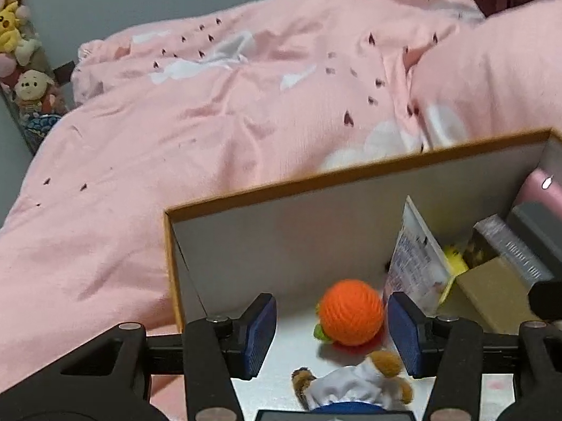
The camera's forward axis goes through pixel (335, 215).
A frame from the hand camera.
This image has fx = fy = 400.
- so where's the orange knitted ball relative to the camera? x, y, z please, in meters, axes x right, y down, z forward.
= 0.011, 0.061, 0.241
